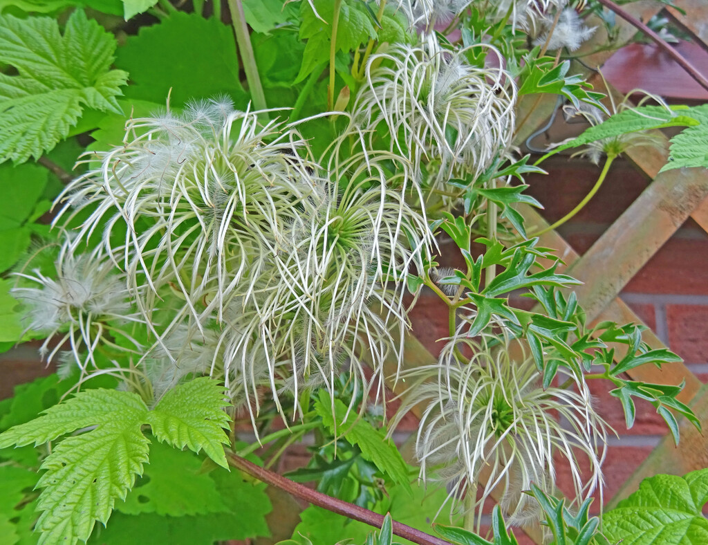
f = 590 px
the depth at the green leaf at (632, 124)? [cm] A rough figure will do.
The depth at the green leaf at (632, 124) is 24 centimetres.
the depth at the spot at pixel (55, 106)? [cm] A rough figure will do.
The depth at the spot at pixel (55, 106) is 23 centimetres.
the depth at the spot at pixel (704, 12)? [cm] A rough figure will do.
The depth at the spot at pixel (704, 12) is 30 centimetres.
